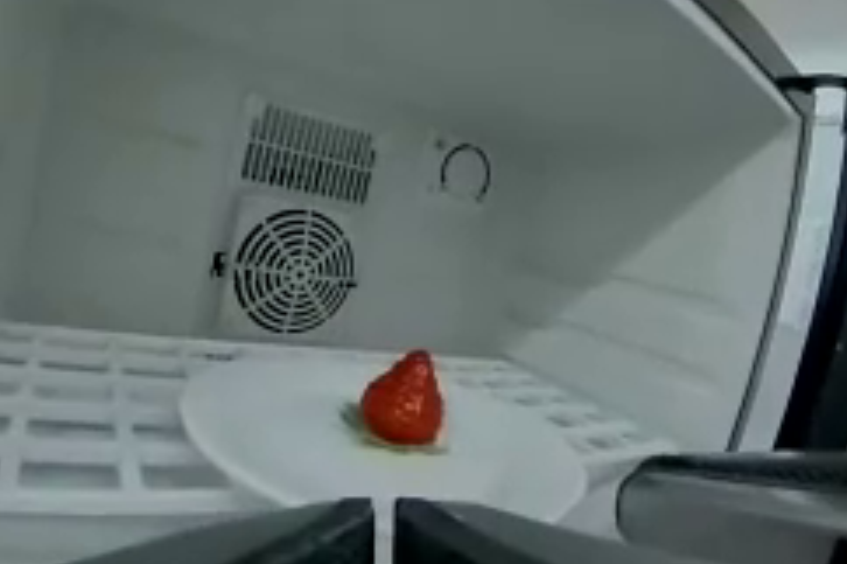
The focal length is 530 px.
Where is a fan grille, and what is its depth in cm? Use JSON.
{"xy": [295, 257], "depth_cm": 31.8}
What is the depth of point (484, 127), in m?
0.379
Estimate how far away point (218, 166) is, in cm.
29.9
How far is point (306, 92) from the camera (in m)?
0.317
